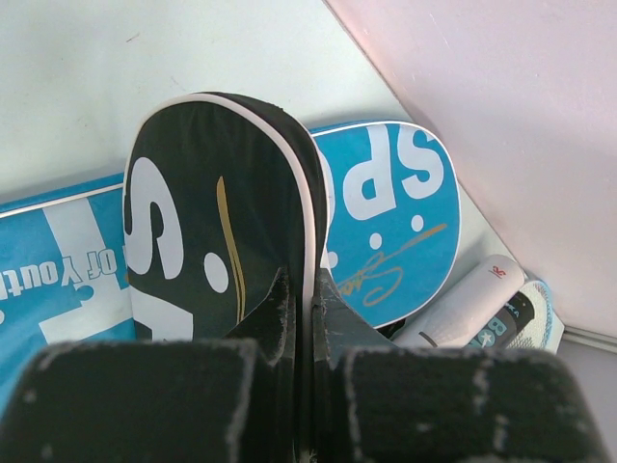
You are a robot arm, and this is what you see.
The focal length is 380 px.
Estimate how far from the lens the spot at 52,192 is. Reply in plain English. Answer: The range from the camera to the spot at 52,192 is 257 millimetres.
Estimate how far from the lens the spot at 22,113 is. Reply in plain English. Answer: The range from the camera to the spot at 22,113 is 250 millimetres.
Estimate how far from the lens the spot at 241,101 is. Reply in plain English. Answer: The range from the camera to the spot at 241,101 is 163 millimetres.
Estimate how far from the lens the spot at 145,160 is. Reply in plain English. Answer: The range from the camera to the spot at 145,160 is 230 millimetres.
